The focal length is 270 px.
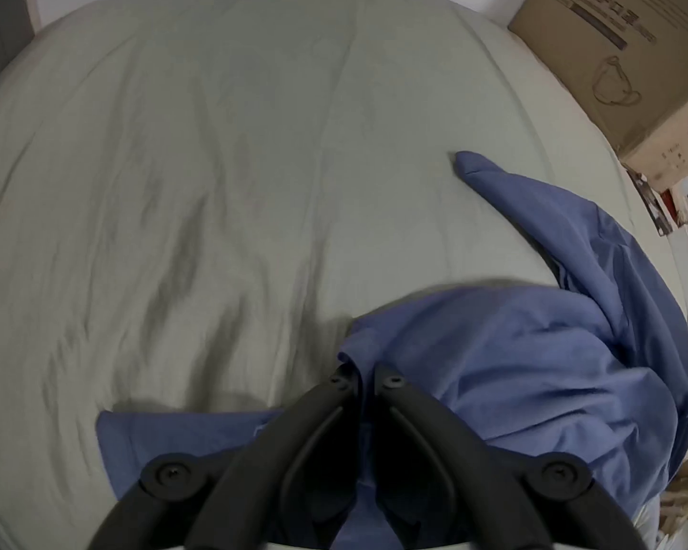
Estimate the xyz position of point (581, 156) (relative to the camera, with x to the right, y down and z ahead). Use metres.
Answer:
(0.334, -0.163, 0.257)

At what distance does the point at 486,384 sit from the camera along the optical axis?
11.9 cm

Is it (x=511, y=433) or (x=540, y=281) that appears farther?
(x=540, y=281)

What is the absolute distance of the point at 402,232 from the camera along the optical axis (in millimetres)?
143

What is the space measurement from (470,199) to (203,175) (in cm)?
16.6

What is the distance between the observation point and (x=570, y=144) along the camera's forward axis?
25.8cm

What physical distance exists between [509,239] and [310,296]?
0.451 ft

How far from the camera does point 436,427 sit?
65mm

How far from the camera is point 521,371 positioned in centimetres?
12.4

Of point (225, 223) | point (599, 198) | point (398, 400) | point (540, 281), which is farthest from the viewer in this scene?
point (599, 198)

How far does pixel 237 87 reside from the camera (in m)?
0.157

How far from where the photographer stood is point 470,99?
0.217 m

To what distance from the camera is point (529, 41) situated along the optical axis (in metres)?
0.475

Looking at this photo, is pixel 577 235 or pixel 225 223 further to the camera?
pixel 577 235

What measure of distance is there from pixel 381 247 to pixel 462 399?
0.087 m

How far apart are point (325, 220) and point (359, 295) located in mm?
42

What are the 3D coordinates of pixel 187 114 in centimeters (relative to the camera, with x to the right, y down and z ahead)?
(-10.7, -10.4, 14.1)

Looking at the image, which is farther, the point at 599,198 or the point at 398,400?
the point at 599,198

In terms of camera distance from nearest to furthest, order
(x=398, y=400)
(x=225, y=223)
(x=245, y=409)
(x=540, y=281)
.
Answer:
(x=398, y=400) → (x=245, y=409) → (x=225, y=223) → (x=540, y=281)

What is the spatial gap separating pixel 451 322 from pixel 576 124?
49.3 cm

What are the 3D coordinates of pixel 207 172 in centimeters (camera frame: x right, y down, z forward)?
(-7.6, -5.5, 13.1)

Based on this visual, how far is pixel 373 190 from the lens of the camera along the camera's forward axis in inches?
5.85

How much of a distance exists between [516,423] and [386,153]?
180 mm
